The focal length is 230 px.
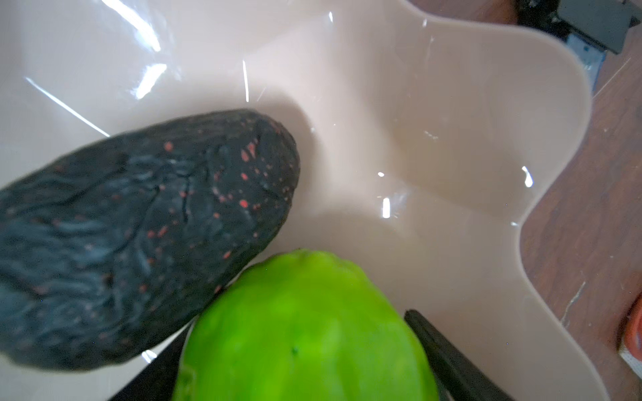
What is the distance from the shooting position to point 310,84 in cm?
8.9

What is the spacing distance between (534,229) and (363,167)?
0.441 ft

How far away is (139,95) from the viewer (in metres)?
0.08

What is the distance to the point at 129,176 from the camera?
56 millimetres

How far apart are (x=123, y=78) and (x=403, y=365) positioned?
124 mm

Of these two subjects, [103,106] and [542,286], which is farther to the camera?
[542,286]

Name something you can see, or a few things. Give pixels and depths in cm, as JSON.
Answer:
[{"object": "green ball", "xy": [305, 333], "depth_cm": 6.3}]

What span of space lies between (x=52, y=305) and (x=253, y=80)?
3.15 inches

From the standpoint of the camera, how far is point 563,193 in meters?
0.15

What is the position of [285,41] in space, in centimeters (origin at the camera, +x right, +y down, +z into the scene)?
(-0.9, -5.4, 8.5)

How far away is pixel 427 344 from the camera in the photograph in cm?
7.6

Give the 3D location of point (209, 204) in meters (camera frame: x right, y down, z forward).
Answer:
(-0.028, 0.002, 0.064)

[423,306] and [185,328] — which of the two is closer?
[185,328]

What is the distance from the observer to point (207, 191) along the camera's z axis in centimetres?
6.4

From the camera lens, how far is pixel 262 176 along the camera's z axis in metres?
0.07

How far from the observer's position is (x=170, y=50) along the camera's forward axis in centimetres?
7.7

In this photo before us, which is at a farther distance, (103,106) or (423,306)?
(423,306)
